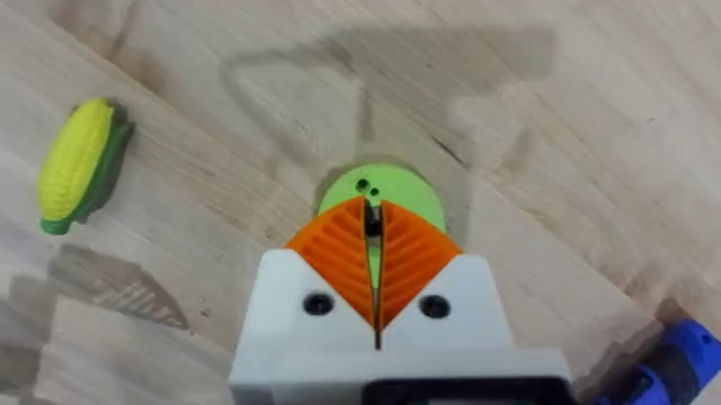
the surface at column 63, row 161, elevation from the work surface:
3.0 cm
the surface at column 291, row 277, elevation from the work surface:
17.2 cm
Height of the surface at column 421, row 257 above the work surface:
16.4 cm
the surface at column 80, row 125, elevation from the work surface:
2.4 cm
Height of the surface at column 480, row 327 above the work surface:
19.7 cm
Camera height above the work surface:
28.2 cm
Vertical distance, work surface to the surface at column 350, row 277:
16.8 cm
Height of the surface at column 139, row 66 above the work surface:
0.0 cm
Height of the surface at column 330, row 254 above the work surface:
15.9 cm
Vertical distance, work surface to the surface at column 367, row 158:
0.0 cm
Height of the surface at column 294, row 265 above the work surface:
16.9 cm
